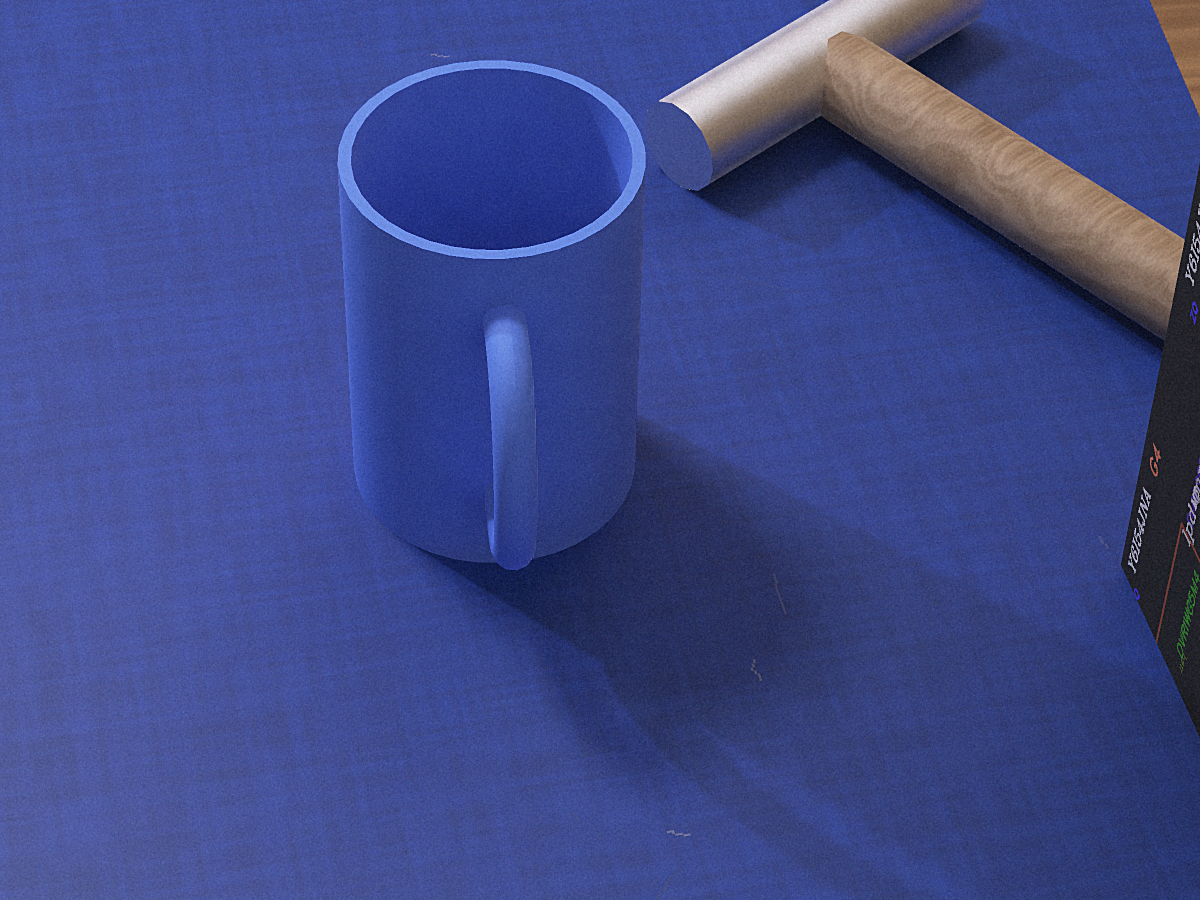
Q1. Which has the larger distance to the camera, the mug located at (x=493, y=307) or pixel (x=881, y=108)?
A1. Pixel (x=881, y=108)

Q2. Which lies at the greater depth: pixel (x=651, y=145) or pixel (x=1012, y=842)?
A2. Pixel (x=651, y=145)

Q3. What's the z-distance of pixel (x=683, y=380) from the camera, in cm?
A3. 81.8 cm

Q4. Depth to pixel (x=629, y=481), please. Give it in cm.
A4. 78.7 cm

Q5. Pixel (x=18, y=627) is how far from the camera, in cm?
A5. 75.4 cm

